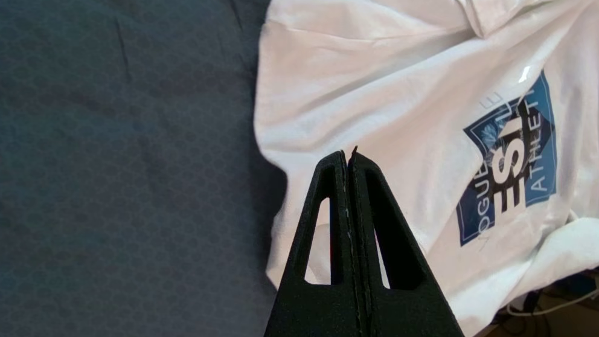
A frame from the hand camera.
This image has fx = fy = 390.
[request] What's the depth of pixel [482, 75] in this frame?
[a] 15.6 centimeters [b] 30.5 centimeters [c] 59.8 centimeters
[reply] b
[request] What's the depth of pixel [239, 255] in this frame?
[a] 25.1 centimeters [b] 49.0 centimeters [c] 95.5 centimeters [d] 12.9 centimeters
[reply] a
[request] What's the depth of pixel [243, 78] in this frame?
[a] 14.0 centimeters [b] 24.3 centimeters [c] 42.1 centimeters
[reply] b
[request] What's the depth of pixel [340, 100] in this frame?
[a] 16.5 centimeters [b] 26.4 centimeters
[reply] b
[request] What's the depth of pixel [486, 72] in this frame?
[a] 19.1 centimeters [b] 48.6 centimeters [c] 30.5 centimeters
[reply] c
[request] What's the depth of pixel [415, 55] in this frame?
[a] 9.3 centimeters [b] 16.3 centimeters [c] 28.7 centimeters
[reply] c
